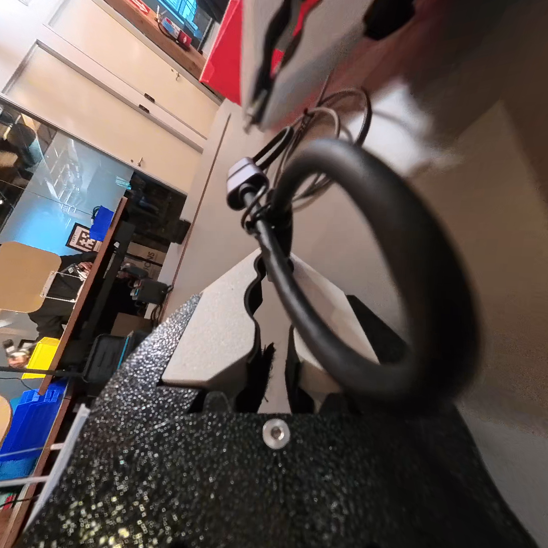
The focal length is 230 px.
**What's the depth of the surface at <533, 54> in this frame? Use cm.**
10.9

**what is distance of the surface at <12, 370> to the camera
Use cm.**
111.8

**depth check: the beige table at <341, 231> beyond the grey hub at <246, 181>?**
yes

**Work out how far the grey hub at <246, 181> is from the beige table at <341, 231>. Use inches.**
3.3

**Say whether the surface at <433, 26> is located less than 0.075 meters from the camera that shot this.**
no

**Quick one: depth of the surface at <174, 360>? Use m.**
0.069

